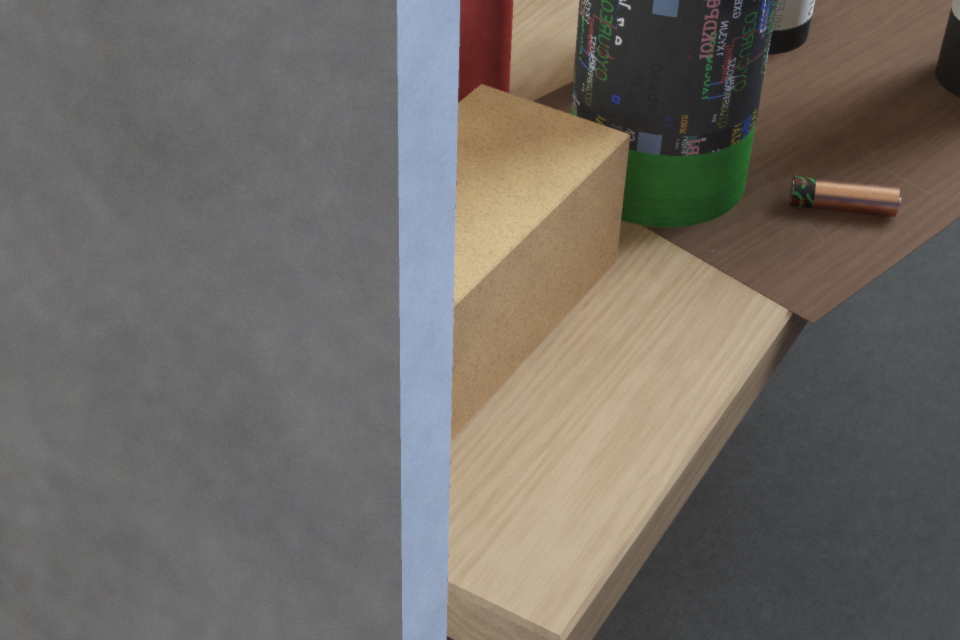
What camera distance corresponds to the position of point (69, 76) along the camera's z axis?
0.295m

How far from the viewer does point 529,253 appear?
1.909 feet

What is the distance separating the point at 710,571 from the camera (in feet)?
4.962

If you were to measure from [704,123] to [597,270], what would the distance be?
0.269ft

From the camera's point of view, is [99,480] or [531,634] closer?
[99,480]

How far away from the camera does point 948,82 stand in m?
0.799

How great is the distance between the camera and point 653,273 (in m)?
0.669

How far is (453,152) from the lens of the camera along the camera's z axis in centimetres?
27.8

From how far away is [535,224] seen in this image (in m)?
0.578

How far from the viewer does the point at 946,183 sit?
0.732m

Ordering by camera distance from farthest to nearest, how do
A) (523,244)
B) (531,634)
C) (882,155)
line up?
1. (882,155)
2. (523,244)
3. (531,634)

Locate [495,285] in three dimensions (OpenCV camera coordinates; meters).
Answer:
(0.006, -0.013, 0.564)

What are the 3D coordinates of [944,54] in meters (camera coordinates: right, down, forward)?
(0.251, -0.143, 0.799)

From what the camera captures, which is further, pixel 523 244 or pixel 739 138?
pixel 739 138

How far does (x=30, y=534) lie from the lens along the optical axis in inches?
16.36

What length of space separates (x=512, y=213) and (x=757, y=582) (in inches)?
39.63

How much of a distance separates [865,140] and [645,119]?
15.9cm

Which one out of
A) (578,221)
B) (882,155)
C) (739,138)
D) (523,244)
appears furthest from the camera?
(882,155)

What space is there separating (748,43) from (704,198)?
0.259 ft

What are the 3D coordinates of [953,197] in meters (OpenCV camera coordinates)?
(0.231, -0.060, 0.723)

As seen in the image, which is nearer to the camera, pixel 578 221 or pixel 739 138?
pixel 578 221

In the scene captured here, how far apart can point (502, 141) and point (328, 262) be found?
1.137 feet

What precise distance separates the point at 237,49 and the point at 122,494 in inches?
5.97
